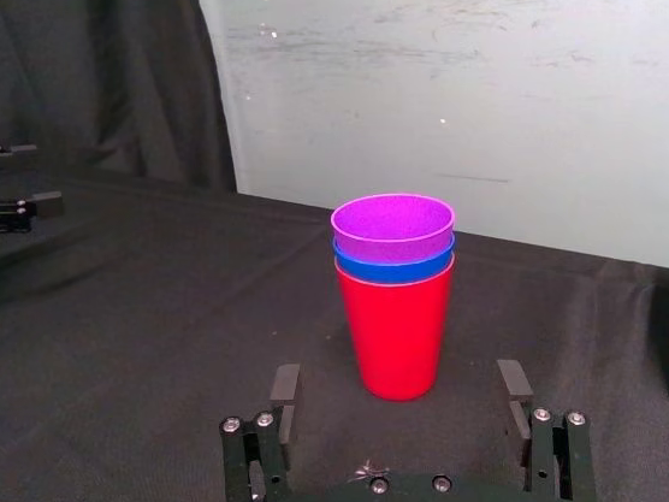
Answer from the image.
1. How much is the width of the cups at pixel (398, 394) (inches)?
2 inches.
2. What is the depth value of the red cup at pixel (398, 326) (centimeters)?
24 centimeters.
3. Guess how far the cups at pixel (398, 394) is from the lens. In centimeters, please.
26 centimeters.
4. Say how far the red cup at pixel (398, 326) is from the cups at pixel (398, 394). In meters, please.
0.05 meters.
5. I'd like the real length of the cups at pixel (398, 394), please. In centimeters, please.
12 centimeters.
